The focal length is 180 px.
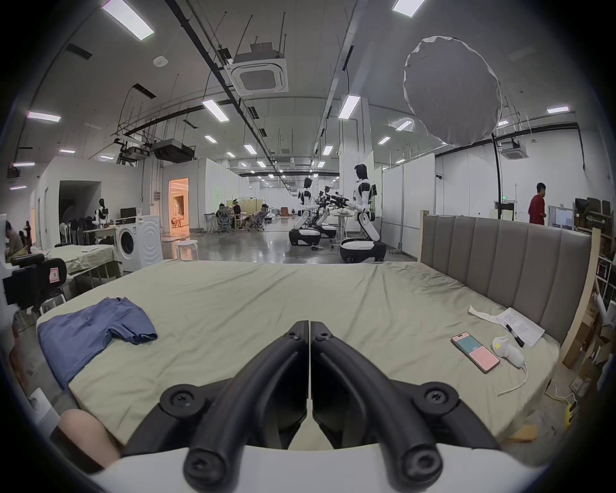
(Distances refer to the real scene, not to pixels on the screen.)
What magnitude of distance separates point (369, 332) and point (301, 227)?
3.893m

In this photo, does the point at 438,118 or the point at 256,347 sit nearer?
the point at 256,347

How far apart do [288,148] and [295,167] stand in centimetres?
108.5

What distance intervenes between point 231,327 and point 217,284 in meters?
0.368

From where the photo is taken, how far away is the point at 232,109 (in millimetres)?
5377

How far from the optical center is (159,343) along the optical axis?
333mm

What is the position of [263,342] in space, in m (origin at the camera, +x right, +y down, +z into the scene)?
(-0.112, 0.245, 0.419)

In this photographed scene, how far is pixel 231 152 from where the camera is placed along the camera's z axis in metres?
7.736

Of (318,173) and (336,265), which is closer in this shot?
(336,265)

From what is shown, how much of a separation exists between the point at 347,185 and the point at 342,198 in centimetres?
395.0

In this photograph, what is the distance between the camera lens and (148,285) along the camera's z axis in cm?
67.3

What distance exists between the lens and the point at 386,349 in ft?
1.266

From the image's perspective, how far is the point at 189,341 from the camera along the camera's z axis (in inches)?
14.72

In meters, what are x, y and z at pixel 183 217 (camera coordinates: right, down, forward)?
(-5.503, -1.306, 6.814)

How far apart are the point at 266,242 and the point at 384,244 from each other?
3.203 m

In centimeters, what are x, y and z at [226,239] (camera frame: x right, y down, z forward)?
(-251.8, -21.2, 536.0)

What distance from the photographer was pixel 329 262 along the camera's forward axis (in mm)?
2985

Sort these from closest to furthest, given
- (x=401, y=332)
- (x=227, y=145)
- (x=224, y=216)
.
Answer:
(x=401, y=332)
(x=224, y=216)
(x=227, y=145)

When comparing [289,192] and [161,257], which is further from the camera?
[289,192]

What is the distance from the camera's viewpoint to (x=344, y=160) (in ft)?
19.486

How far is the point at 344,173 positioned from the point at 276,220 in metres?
3.524

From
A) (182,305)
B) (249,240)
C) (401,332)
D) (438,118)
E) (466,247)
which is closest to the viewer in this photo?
(401,332)

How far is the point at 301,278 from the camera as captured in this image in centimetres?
89.9
